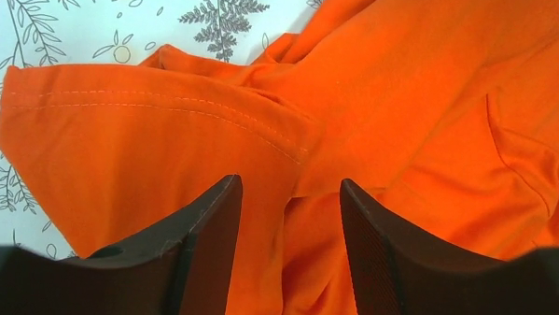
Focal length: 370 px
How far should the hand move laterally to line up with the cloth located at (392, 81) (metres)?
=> Estimate: 0.051 metres right.
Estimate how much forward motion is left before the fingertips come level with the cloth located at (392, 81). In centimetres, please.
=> 5.7 centimetres ahead.
